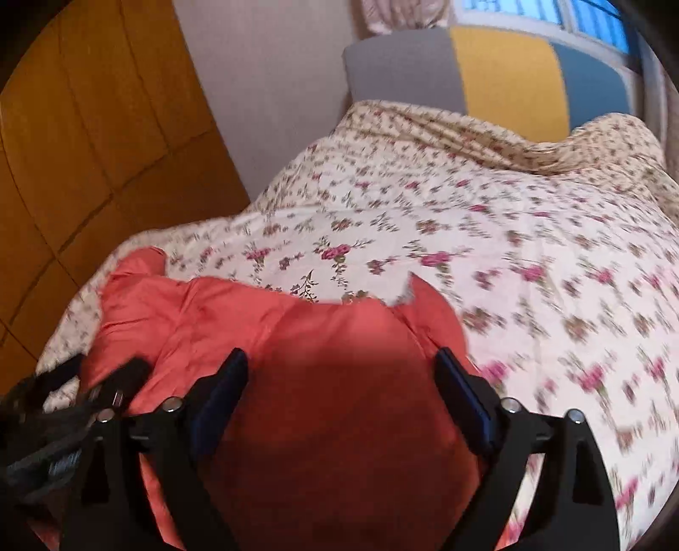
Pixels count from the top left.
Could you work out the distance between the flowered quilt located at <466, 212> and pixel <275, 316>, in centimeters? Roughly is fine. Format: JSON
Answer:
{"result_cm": 26}
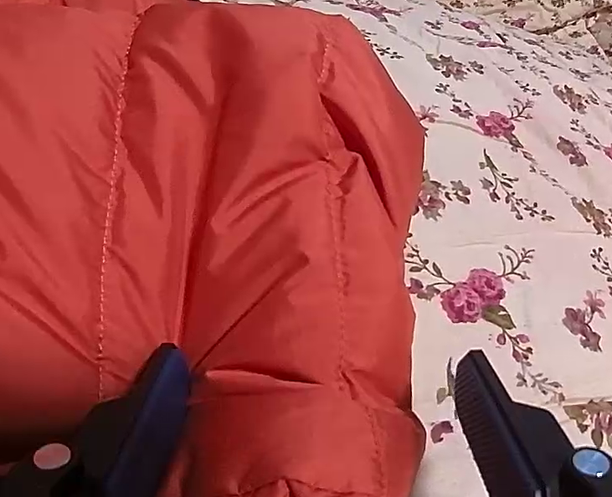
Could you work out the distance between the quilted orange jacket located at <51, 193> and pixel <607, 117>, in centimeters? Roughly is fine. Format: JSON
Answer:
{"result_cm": 34}
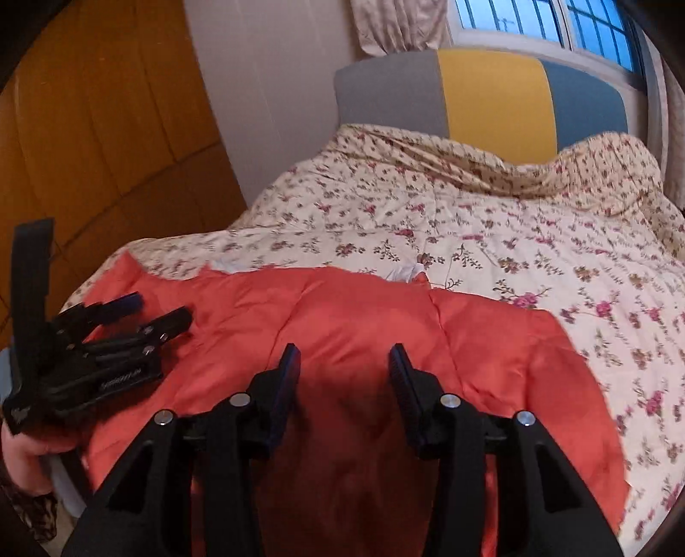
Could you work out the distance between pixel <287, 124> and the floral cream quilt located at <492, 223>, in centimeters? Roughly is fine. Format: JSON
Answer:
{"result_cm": 125}
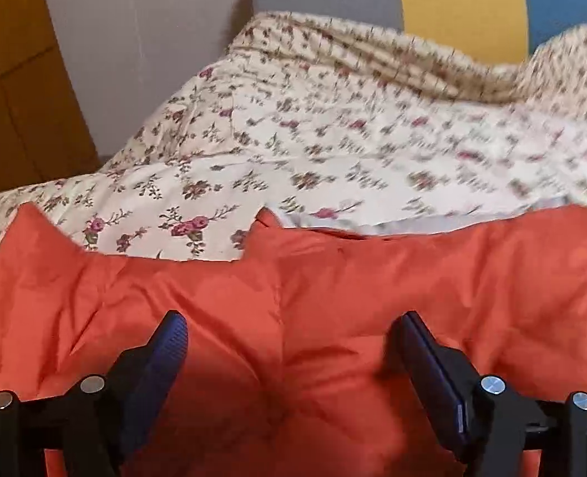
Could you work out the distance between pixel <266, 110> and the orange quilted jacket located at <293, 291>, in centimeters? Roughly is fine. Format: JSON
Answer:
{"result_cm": 43}
